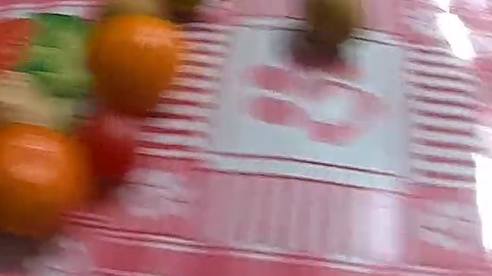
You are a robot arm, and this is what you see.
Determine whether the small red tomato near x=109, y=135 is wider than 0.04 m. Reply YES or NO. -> NO.
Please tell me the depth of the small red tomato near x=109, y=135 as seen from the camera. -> 0.146 m from the camera.
